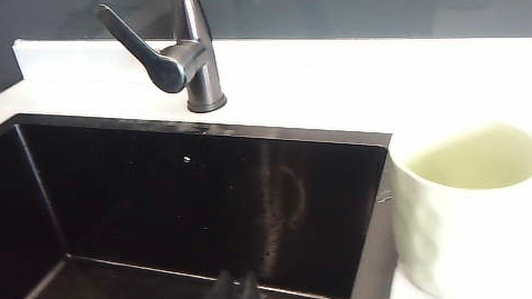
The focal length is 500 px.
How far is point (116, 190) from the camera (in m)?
0.607
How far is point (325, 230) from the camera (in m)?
0.534
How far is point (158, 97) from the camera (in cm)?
64.8
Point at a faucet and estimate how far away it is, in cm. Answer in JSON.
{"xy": [184, 66], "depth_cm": 52.6}
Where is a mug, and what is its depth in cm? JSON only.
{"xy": [488, 199], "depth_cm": 26.6}
